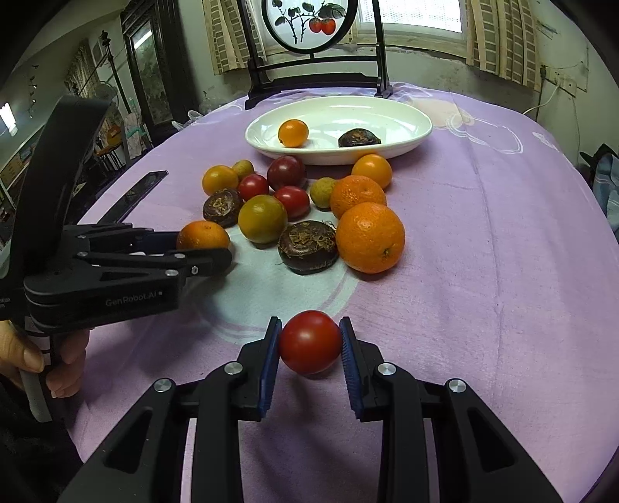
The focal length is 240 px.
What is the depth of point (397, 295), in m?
0.145
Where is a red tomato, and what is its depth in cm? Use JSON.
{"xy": [310, 341], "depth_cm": 10.0}
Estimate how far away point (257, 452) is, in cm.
9.6
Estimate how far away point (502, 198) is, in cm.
18.5
